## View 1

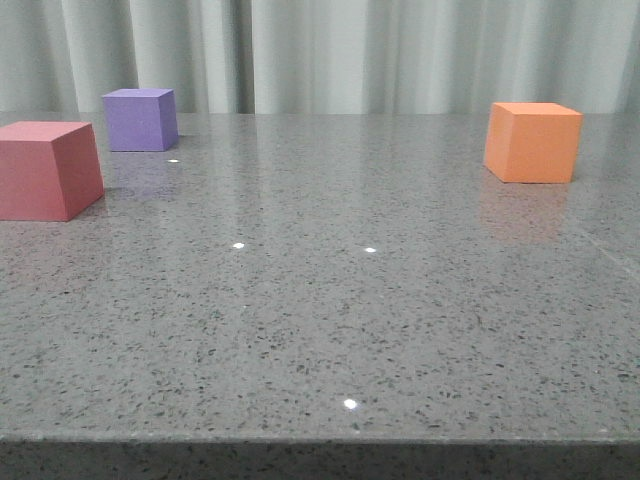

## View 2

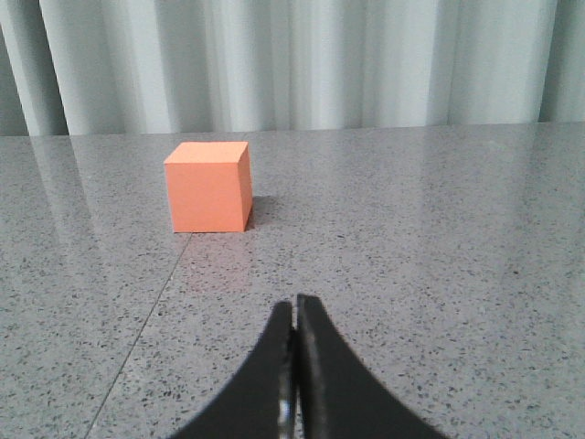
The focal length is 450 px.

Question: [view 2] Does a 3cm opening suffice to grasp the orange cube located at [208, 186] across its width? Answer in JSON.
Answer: {"answer": false}

